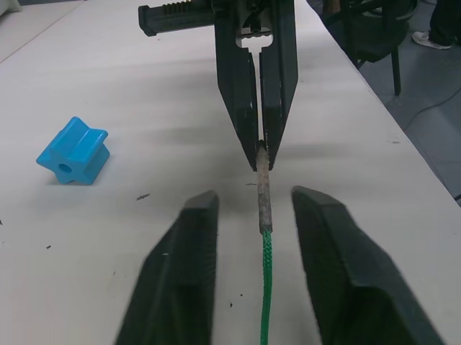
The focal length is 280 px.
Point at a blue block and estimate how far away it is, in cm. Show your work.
Position in the image: (73, 151)
Endpoints: (57, 179), (100, 128)
Size in the image = √((100 − 57)² + (179 − 128)²) = 67 px
True size ≈ 3.9 cm
Distance = focal length × true size / size in the image = 280 × 3.9 / 67 = 16.3 cm
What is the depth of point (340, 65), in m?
0.253
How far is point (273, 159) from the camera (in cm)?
11.9
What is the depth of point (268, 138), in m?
0.116
